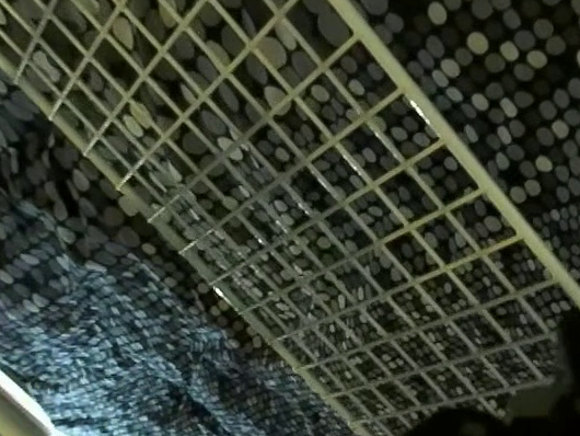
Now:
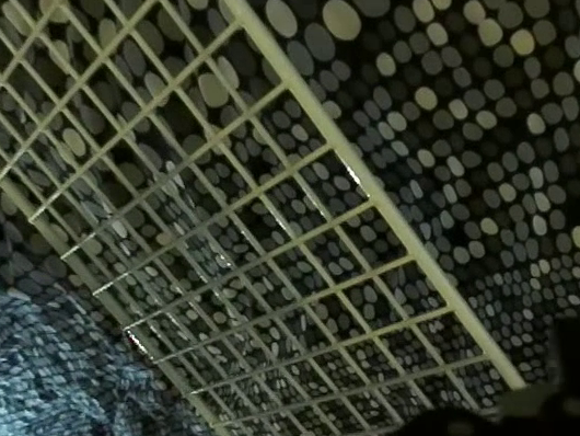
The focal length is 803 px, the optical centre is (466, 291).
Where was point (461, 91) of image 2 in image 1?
[511, 33]
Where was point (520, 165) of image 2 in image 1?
[571, 101]
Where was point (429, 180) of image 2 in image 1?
[484, 123]
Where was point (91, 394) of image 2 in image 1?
[167, 358]
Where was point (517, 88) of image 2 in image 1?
[565, 25]
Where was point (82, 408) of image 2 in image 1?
[159, 372]
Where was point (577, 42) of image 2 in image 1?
out of view
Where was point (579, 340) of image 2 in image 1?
on the gripper
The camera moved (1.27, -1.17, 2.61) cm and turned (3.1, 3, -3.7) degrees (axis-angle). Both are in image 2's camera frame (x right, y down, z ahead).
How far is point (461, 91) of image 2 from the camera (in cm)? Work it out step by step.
Same point in image 1: (511, 33)
Lens distortion: small
Without the rotation = (511, 33) rotated by (-3.1, -3, 3.7) degrees = (483, 83)
Parallax in x = 483 − 461 = 22 px
Pixels from centre = 483 − 466 = 17 px
Depth = (focal length × move right − pixels from centre × move ahead) / parallax = (803 × 1.27 − 17 × 2.61) / 22 = (1019.81 − 44.37) / 22 = 975.44 / 22 = 44.3 cm
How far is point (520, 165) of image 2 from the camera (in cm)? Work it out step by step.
Same point in image 1: (571, 101)
Lens distortion: small
Without the rotation = (571, 101) rotated by (-3.1, -3, 3.7) degrees = (538, 153)
Parallax in x = 538 − 520 = 18 px
Pixels from centre = 538 − 466 = 72 px
Depth = (focal length × move right − pixels from centre × move ahead) / parallax = (803 × 1.27 − 72 × 2.61) / 18 = (1019.81 − 187.92) / 18 = 831.89 / 18 = 46.2 cm
